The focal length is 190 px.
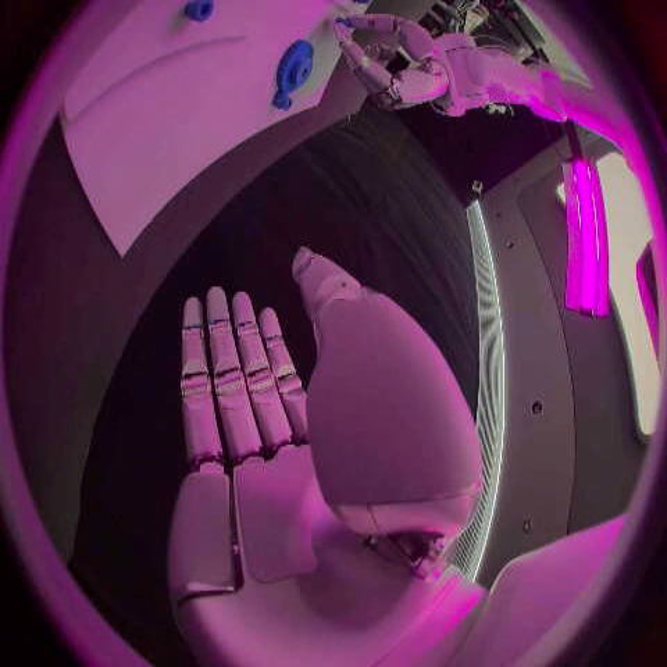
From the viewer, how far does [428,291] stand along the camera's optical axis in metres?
1.113

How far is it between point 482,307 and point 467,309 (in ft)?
1.436

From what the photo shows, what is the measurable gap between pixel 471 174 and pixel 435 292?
2.055 meters

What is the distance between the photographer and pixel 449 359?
112.2cm

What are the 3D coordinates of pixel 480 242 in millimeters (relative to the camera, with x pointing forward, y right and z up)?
(1812, 1942, 931)

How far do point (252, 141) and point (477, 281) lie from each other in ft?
8.006

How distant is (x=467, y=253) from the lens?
171.3 centimetres

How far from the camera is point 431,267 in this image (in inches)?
46.74

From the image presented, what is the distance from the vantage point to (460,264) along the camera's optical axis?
4.984 feet

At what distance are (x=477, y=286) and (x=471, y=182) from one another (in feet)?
4.299

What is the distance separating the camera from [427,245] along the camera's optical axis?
1.217 meters

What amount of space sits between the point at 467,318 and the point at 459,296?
0.192m

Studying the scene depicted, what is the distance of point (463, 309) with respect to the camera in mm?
1376

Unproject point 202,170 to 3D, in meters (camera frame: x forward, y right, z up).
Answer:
(0.145, -0.137, 0.142)

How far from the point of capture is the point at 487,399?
1307 mm

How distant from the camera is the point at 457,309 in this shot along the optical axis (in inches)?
51.72

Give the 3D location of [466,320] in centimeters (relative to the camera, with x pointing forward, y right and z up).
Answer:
(137.4, 121.0, 9.0)
